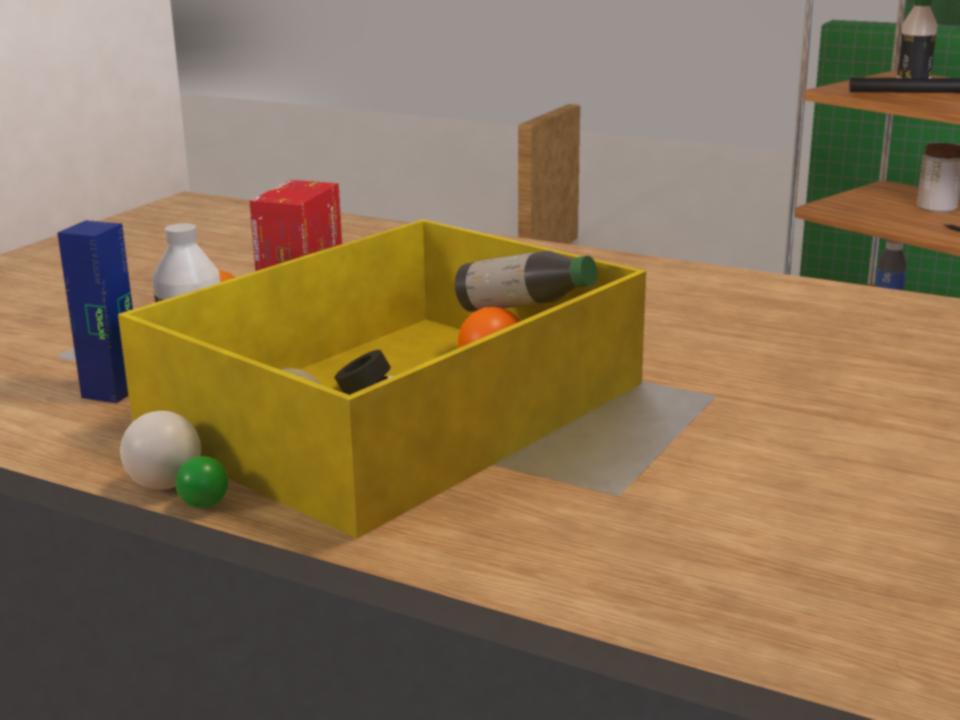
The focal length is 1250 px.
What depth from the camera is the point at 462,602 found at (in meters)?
0.513

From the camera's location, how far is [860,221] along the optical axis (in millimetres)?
2147

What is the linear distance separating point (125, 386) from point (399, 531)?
398 mm

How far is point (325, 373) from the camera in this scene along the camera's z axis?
1.293 m

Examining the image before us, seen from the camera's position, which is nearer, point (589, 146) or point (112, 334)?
point (112, 334)

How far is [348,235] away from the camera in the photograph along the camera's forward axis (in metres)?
1.772

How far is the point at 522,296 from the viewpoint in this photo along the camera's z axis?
4.073 ft

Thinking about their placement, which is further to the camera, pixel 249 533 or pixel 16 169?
pixel 16 169

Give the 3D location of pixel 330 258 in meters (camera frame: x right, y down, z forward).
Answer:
(-0.156, -0.106, 1.300)

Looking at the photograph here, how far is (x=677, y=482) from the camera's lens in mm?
1068

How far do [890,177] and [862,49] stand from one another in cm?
29.7

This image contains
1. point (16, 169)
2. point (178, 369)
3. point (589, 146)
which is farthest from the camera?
point (589, 146)

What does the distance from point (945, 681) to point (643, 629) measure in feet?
0.650

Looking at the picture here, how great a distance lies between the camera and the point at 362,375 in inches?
47.76

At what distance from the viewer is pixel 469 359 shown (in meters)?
1.041

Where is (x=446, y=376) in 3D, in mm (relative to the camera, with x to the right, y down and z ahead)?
(-27, 14, 1023)

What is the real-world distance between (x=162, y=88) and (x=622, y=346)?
103.7 centimetres
